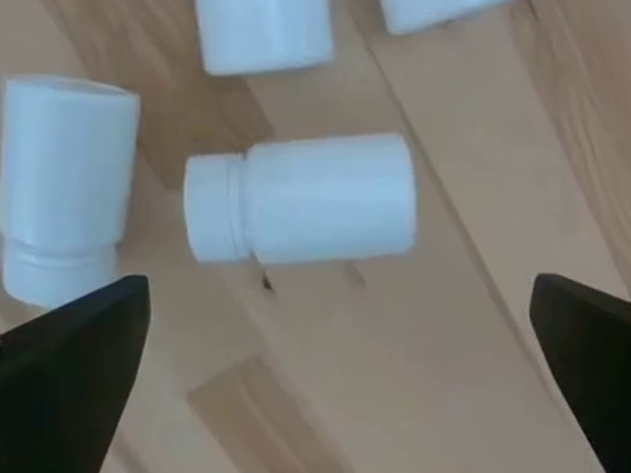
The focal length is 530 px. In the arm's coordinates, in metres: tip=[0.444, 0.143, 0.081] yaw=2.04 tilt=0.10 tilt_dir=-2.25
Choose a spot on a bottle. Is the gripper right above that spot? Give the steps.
Bottle: pixel (307, 200)
Spot straight below the gripper: (335, 221)
Offset right in the picture ~ -0.009 m
Offset up in the picture ~ 0.007 m
Picture right, in the arm's axes = (cos(yaw), sin(yaw)) = (cos(2.04), sin(2.04)) = (-0.452, 0.892)
Picture up, in the arm's axes = (-sin(yaw), cos(yaw)) = (-0.892, -0.452)
Move = offset right * picture right + offset up * picture up = -0.009 * (-0.452, 0.892) + 0.007 * (-0.892, -0.452) = (-0.002, -0.011) m
Goal = tip + move = (0.444, 0.143) + (-0.002, -0.011) = (0.442, 0.132) m
Length of the move = sqrt((-0.002)**2 + (-0.011)**2) = 0.011 m
Lined up (within 0.02 m)? 0.011 < 0.02, so yes
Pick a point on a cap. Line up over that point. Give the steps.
Cap: pixel (213, 188)
Spot straight below the gripper: (335, 221)
Offset right in the picture ~ -0.038 m
Offset up in the picture ~ 0.009 m
Picture right, in the arm's axes = (cos(yaw), sin(yaw)) = (cos(2.04), sin(2.04)) = (-0.452, 0.892)
Picture up, in the arm's axes = (-sin(yaw), cos(yaw)) = (-0.892, -0.452)
Move = offset right * picture right + offset up * picture up = -0.038 * (-0.452, 0.892) + 0.009 * (-0.892, -0.452) = (0.009, -0.038) m
Goal = tip + move = (0.444, 0.143) + (0.009, -0.038) = (0.453, 0.105) m
Length of the move = sqrt(0.009**2 + (-0.038)**2) = 0.039 m
Lined up before the move (within 0.02 m)? 0.039 >= 0.02, so no
